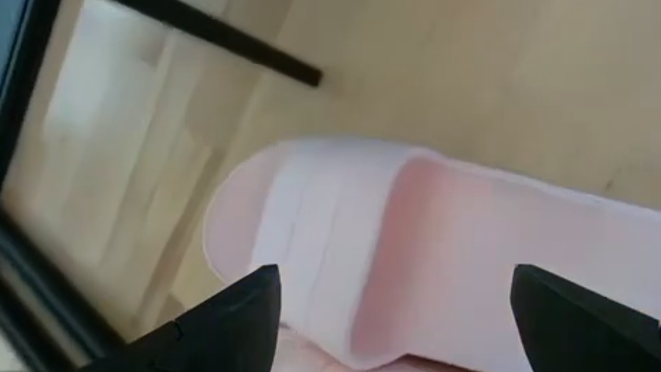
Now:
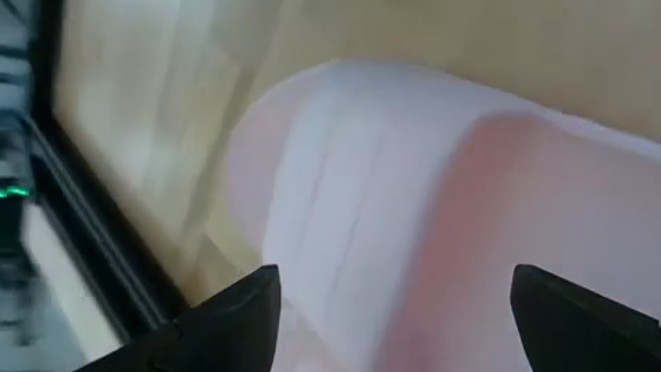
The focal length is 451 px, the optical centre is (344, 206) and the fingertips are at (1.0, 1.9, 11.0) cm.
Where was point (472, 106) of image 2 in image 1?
[400, 154]
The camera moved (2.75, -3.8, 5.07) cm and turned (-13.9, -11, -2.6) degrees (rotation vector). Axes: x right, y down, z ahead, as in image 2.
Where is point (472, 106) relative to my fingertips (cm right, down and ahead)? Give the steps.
Match in image 1: (400, 154)
Lens distortion: small
With the camera's turn undone = (400, 154) rotated by (13.9, 11, 2.6) degrees = (503, 37)
Shift in y = 37 - 106 = -69 px
Pixels from centre = 37 - 206 = -169 px
Depth = (focal length * move down - pixels from centre * move ahead) / shift = (451 * (-3.8) - (-169) * 5.07) / (-69) = (-1713.8 - (-856.83)) / (-69) = -856.97 / (-69) = 12.4 cm
Right of the camera = (x - centre x) * depth / focal length = (472 - 344) * 12.4 / 451 = 3.5 cm
Down from the camera = (y - centre y) * depth / focal length = (106 - 206) * 12.4 / 451 = -2.7 cm
Offset = (right, down, depth) - fingertips = (3.5, -2.7, 12.4) - (1.0, 1.9, 11.0) = (2.5, -4.6, 1.4) cm
Between the fingers? no
